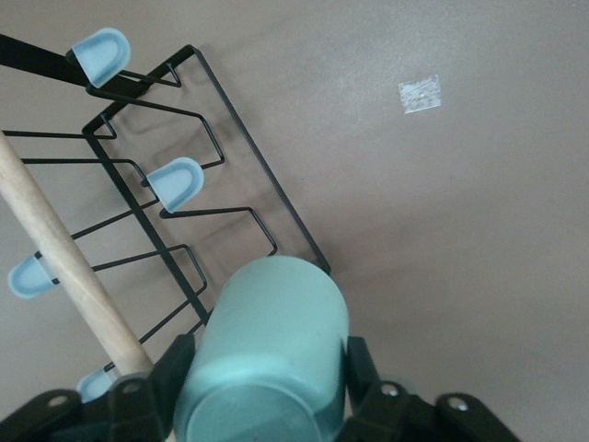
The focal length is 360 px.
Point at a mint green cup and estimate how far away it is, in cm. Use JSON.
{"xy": [264, 379], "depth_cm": 11.2}
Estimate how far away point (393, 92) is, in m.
0.282
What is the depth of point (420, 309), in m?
0.311
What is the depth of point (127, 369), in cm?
16.1
